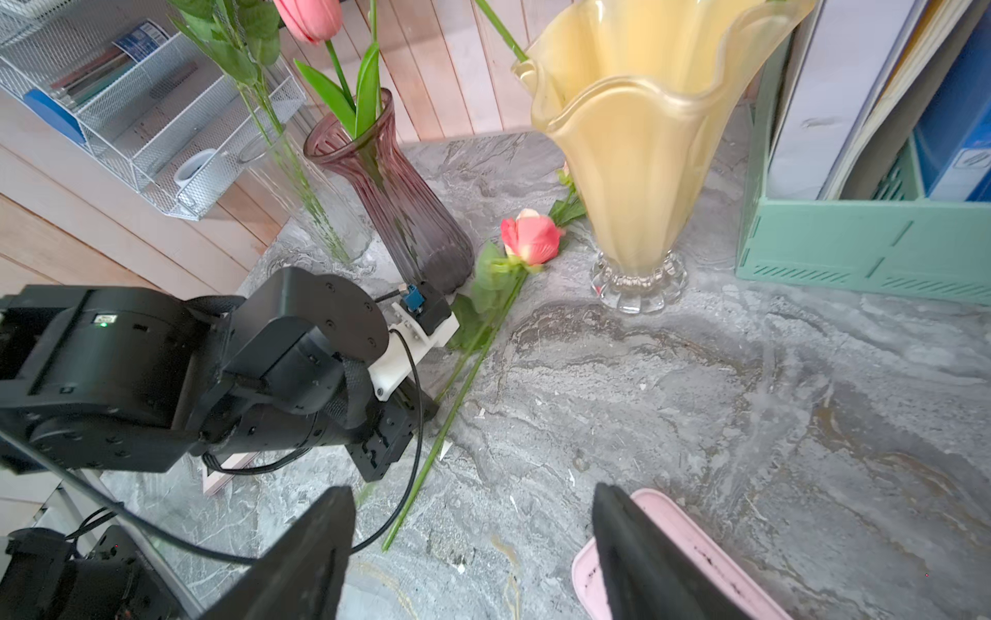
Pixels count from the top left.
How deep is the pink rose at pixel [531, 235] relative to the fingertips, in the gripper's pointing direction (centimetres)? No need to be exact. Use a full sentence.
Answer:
Along the tool axis, the pink rose at pixel [531, 235] sits beyond the tool tip by 31 cm.
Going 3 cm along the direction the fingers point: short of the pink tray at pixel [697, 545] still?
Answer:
Yes.
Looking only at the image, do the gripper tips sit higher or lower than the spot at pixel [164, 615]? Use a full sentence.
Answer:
The gripper tips are higher in the image.
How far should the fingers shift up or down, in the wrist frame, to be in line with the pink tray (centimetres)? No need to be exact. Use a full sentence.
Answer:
In the end effector frame, the vertical misalignment between the approach axis and the pink tray is 14 cm down.
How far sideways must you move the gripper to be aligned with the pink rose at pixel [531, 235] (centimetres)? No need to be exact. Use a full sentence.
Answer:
Taken left-right from the claw, the pink rose at pixel [531, 235] is located 6 cm right.
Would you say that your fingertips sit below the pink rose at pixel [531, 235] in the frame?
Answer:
Yes.
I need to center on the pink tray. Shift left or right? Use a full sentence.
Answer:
To bring the tool in line with the pink tray, nudge it right.
